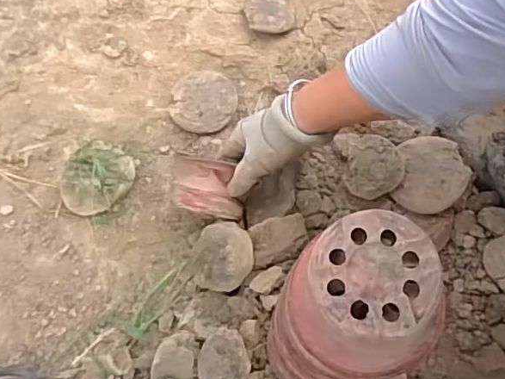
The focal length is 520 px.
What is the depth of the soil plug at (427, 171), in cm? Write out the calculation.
Opposite edges: (392, 192), (465, 192)
Real size ~ 8.3 cm
Apparent size = 465 - 392 = 73 px
Depth = focal length * real size / apparent size = 520 * 8.3 / 73 = 59.1 cm
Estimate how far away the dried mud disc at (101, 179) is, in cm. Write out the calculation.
Opposite edges: (59, 178), (135, 178)
Real size ~ 8.7 cm
Apparent size = 135 - 59 = 76 px
Depth = focal length * real size / apparent size = 520 * 8.7 / 76 = 59.5 cm
